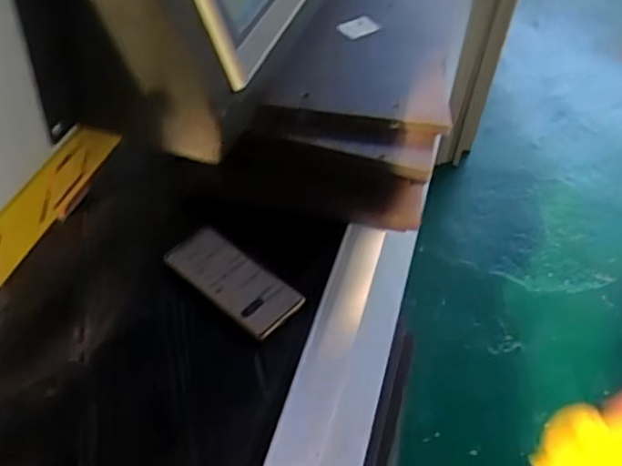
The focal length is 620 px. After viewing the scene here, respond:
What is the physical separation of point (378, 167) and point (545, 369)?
1.22m

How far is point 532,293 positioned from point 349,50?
4.114ft

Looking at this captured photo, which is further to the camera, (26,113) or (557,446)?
(26,113)

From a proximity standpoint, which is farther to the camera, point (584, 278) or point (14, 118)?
point (584, 278)

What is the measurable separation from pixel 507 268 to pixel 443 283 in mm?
265

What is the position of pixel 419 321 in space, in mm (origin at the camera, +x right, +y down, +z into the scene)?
(314, 257, 1803)

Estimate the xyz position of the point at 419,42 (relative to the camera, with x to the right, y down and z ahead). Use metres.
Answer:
(0.210, -0.370, 1.204)

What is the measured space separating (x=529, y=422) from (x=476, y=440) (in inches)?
6.59

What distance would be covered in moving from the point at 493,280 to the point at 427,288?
252mm

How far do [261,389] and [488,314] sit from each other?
1.33 meters

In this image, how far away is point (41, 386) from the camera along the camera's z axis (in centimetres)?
62.1

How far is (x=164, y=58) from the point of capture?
15.53 inches

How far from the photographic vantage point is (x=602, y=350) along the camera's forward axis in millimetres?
1814

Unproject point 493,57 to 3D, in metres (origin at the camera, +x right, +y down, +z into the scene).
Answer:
(0.591, -0.569, 2.019)

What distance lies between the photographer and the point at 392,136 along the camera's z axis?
81.3 cm

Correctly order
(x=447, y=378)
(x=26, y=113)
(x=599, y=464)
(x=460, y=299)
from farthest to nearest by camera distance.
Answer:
(x=460, y=299), (x=447, y=378), (x=26, y=113), (x=599, y=464)

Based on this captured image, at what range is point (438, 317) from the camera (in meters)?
1.83

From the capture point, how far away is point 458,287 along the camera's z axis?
1946 mm

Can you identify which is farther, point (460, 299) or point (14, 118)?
point (460, 299)

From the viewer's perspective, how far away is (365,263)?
832 millimetres

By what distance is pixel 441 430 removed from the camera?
1.60 m

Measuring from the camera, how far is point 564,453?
37.3 cm

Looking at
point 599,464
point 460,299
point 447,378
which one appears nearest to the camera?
point 599,464
